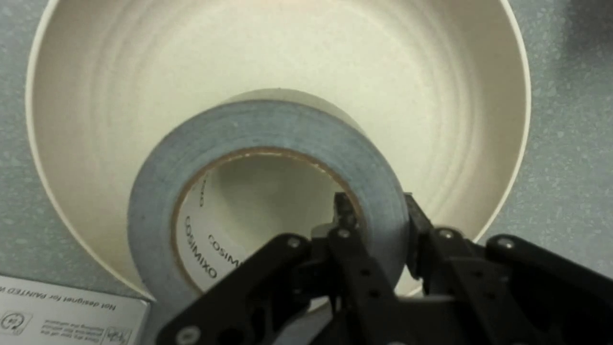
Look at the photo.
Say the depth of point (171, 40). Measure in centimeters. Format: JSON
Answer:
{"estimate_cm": 17.7}
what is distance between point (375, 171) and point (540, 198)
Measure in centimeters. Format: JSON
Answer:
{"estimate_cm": 16.8}
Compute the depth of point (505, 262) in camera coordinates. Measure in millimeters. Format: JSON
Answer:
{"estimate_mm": 115}
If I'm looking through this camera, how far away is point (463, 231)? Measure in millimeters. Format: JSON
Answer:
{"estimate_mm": 217}
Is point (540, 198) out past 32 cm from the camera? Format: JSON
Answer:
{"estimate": false}
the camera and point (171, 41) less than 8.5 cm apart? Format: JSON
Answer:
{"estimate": false}
